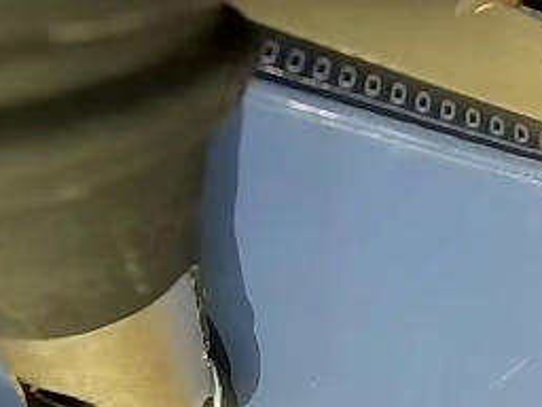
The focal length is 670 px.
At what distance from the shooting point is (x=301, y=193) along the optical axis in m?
0.087

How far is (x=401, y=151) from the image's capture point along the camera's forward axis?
0.082 meters

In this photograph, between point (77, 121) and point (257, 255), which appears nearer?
point (77, 121)

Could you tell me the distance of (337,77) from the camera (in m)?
0.082

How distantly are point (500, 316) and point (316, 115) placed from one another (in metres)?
0.043

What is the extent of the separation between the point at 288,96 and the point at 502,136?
1.05 inches

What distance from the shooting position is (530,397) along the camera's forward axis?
4.31 inches

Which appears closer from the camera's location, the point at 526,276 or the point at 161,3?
the point at 161,3

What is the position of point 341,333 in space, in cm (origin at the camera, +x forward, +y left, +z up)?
(10.2, -1.1, -2.0)

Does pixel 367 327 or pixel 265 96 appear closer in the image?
pixel 265 96

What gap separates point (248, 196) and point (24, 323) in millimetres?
31

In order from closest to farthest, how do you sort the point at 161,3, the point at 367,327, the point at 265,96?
the point at 161,3 < the point at 265,96 < the point at 367,327

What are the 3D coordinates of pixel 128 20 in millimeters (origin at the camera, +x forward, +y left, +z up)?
(55, 12, 15)

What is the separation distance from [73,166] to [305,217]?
0.037 m

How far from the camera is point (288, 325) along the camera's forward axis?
4.01 inches

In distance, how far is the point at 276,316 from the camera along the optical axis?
0.101 meters

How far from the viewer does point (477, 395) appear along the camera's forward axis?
0.360ft

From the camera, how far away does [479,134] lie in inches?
3.20

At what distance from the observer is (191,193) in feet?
0.242

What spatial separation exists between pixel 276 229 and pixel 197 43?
0.106ft

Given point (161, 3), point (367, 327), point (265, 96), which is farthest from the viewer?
point (367, 327)

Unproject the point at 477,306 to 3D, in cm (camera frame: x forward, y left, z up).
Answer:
(9.7, -3.0, -1.5)
